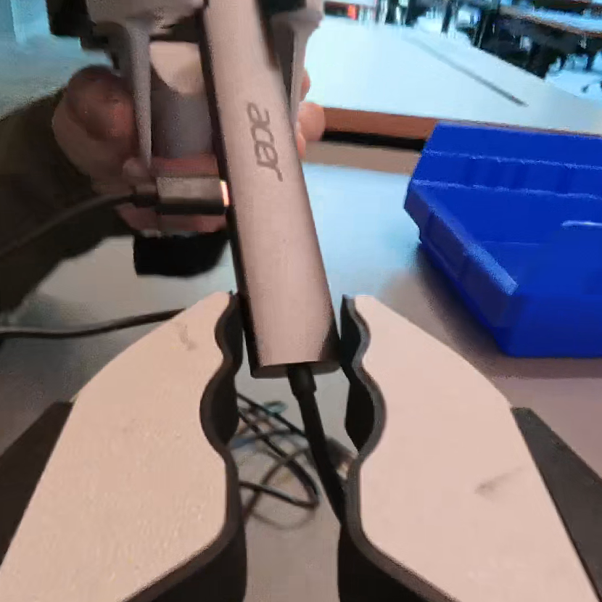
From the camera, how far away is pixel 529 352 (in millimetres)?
394

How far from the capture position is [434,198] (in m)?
0.532

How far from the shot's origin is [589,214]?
0.568m

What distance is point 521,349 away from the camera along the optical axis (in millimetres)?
391

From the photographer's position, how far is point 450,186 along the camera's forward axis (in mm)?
531

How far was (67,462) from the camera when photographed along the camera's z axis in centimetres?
8.1

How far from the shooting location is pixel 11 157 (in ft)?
0.918

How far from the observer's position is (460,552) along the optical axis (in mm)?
69
